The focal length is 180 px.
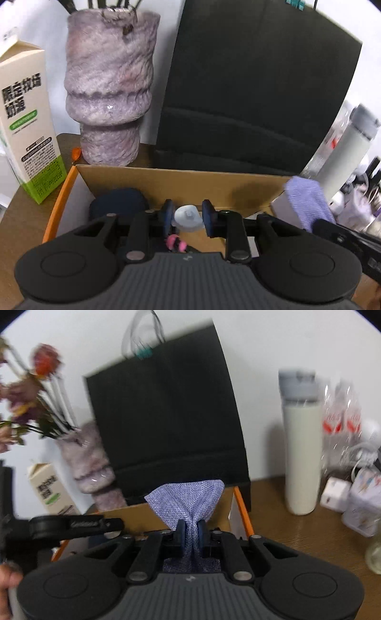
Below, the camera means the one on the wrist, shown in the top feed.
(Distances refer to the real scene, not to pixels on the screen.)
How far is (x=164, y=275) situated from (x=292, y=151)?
260mm

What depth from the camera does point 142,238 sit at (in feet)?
0.233

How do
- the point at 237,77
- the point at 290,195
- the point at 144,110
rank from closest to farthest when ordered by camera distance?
the point at 290,195, the point at 237,77, the point at 144,110

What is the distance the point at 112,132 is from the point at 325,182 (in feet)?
1.243

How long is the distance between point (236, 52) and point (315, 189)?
0.540 feet

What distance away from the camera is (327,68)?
0.516 ft

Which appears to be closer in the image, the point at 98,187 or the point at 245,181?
the point at 98,187

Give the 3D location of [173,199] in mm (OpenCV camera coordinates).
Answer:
(-19, 53, 232)

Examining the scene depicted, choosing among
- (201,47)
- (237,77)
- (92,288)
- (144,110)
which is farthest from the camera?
(144,110)

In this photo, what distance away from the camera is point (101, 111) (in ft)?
0.612

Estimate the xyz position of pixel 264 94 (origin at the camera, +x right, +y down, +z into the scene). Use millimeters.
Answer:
(94, -80, 195)

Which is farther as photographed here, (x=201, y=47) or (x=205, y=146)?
(x=205, y=146)

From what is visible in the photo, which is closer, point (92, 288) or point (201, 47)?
point (92, 288)

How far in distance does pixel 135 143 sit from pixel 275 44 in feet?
0.807

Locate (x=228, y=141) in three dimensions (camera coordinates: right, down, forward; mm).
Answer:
(54, -24, 237)

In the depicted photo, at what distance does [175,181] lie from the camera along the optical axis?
0.210m

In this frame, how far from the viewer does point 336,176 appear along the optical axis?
0.244 metres

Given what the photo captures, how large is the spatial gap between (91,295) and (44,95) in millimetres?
206

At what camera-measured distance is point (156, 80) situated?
27.7 centimetres

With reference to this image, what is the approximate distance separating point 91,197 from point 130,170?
0.225 feet

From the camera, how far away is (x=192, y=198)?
0.236 meters

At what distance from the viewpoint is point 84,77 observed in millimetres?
158

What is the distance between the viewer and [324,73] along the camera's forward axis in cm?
16.2
